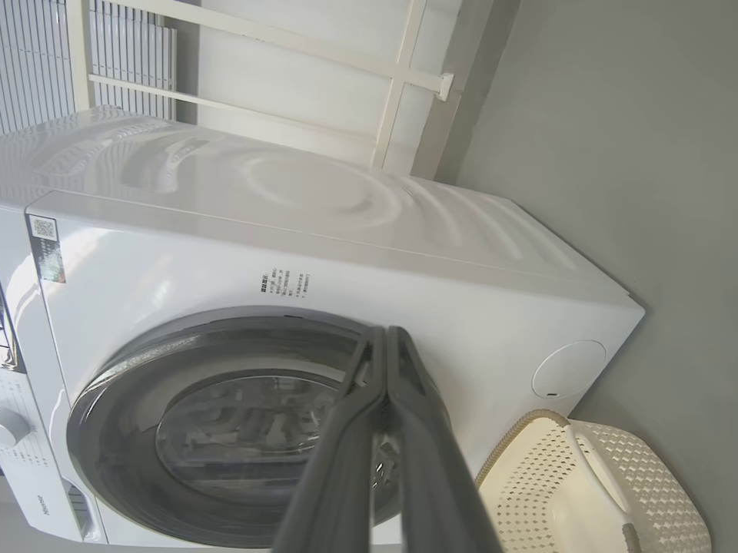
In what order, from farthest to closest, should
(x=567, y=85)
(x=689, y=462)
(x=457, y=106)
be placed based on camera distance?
(x=457, y=106), (x=567, y=85), (x=689, y=462)

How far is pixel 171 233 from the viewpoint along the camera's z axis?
15.57 inches

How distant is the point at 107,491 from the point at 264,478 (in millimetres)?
213

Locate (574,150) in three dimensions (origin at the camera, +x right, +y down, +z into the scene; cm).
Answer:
(38.5, -23.6, 71.3)

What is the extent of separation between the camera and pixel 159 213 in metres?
0.423

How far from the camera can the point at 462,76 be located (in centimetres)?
111.4

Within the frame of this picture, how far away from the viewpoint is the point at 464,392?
503 mm

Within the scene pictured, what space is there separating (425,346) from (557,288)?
19.5cm

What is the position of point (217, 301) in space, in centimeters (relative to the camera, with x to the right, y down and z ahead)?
(-16.6, 2.8, 41.2)

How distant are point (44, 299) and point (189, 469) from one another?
309 mm

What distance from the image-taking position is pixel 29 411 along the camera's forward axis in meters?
0.495

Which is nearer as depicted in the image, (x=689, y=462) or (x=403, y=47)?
(x=689, y=462)

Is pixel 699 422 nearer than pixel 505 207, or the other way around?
pixel 699 422

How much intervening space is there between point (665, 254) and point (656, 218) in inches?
2.25

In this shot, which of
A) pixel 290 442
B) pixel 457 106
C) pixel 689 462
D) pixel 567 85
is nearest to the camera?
pixel 689 462

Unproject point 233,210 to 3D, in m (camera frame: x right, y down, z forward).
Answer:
(-0.167, -0.081, 0.470)

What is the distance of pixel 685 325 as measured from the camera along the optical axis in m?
0.444

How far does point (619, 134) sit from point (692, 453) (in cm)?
48.5

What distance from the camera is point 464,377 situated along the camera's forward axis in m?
0.491

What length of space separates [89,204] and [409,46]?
3.628 feet

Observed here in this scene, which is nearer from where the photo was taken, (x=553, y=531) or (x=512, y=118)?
(x=553, y=531)

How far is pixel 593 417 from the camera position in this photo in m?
0.543

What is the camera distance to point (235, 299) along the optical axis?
41.1cm
